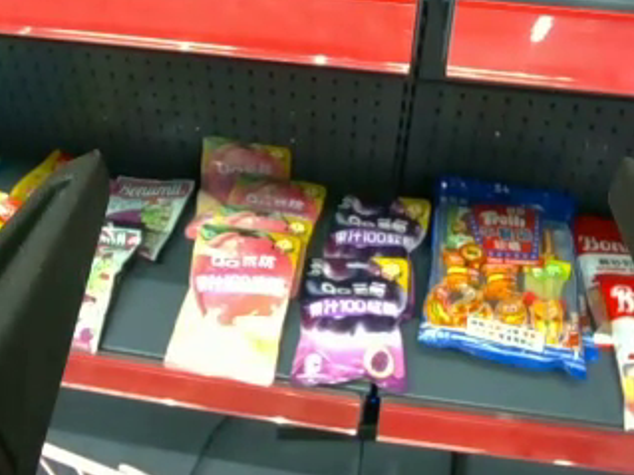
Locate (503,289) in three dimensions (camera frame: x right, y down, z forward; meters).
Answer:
(0.191, 0.052, 0.662)

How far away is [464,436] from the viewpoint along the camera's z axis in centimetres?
61.4

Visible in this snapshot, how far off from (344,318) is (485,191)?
0.236 metres

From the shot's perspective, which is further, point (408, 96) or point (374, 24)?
point (408, 96)

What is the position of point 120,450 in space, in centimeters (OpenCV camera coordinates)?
(-29.2, 31.7, 98.2)

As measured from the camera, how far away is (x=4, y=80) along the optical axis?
29.90 inches

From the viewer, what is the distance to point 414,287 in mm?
688

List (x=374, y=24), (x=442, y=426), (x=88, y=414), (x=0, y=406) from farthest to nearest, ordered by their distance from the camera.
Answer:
(x=88, y=414)
(x=442, y=426)
(x=374, y=24)
(x=0, y=406)

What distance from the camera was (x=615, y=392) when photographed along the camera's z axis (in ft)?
2.037

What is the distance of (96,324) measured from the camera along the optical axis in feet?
2.108

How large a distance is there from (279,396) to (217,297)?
11.7cm

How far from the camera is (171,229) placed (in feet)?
2.430

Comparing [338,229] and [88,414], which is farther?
[88,414]

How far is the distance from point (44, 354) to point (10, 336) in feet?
0.040

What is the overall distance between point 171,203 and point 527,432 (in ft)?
1.492

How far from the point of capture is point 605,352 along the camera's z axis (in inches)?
25.52

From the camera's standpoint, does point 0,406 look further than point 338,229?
No

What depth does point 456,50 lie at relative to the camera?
322mm

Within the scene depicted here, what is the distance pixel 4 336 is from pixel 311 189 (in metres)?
0.696

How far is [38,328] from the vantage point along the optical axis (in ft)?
0.307

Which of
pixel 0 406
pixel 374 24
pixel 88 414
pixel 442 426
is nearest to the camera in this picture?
pixel 0 406

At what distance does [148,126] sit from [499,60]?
0.552 metres

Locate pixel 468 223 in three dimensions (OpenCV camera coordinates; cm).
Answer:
(16.8, -1.5, 71.6)
